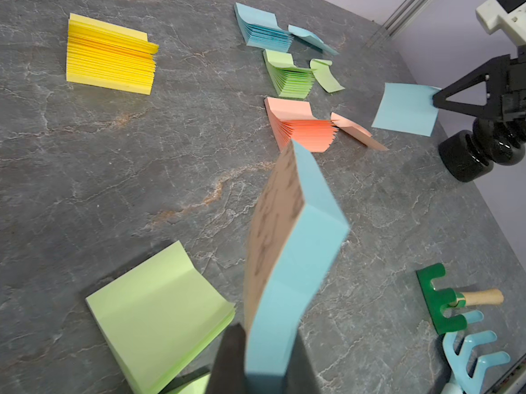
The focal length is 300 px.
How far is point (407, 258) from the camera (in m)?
0.407
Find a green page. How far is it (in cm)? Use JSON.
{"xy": [159, 312], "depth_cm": 21.7}
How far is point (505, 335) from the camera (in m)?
0.437
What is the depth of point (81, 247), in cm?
22.7
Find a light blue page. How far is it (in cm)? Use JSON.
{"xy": [408, 111], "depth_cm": 40.1}
